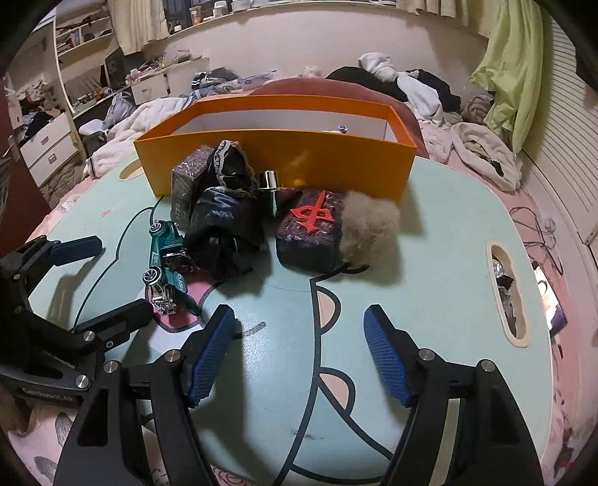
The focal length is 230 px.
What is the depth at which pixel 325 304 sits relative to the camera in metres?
0.130

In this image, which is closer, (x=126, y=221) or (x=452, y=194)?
(x=126, y=221)

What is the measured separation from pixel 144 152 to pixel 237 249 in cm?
14.6

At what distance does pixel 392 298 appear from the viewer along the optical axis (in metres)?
0.131

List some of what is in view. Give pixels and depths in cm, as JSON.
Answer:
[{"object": "small shiny metal cylinder", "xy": [271, 179], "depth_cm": 14.8}]

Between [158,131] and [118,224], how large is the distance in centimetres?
10.4

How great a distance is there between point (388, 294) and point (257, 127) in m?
0.250

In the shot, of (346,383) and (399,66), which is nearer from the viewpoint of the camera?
(346,383)

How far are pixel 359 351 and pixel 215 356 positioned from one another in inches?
2.86

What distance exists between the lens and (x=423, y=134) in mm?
597

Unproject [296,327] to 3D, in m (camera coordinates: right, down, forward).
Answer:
(-0.001, 0.042, 0.121)

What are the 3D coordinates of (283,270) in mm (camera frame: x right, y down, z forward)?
(-9, 12, 146)

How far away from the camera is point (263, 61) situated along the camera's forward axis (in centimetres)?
108.1

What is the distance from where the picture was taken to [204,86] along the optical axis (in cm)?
113.1

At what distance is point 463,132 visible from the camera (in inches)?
23.57

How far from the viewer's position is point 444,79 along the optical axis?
2.598ft

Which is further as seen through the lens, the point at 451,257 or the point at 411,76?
the point at 411,76

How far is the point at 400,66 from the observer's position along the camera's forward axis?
33.12 inches
